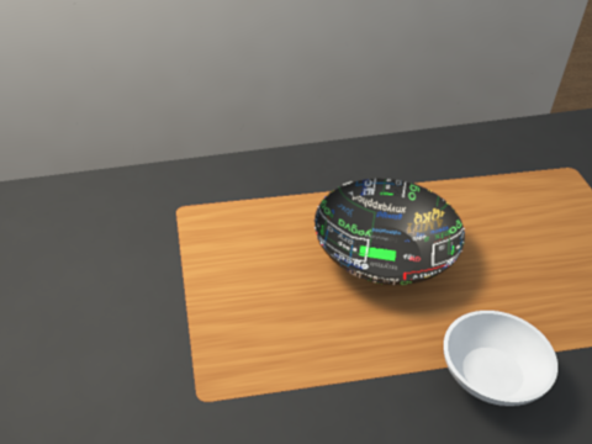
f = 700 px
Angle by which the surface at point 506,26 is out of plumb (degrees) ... 0
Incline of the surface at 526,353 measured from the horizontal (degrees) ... 46
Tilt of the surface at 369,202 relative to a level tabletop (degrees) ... 39
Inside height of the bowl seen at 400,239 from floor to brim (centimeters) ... 3.3
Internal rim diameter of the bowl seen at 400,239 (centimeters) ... 13.9
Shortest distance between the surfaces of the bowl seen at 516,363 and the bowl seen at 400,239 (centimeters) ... 4.5
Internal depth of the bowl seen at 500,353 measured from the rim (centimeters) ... 2.5
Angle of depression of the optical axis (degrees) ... 43
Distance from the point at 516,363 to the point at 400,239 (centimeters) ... 16.7
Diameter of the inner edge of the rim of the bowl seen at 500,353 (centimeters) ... 8.3
